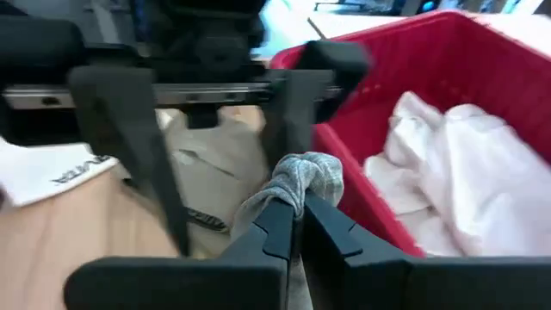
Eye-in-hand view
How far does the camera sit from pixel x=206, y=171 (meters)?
0.519m
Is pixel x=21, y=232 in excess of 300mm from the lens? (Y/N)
Y
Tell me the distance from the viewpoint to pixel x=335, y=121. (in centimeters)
66.2cm
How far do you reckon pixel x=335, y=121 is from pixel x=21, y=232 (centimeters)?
61.8cm
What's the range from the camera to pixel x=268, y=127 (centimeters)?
15.8cm
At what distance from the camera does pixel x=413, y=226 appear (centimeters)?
48.1cm
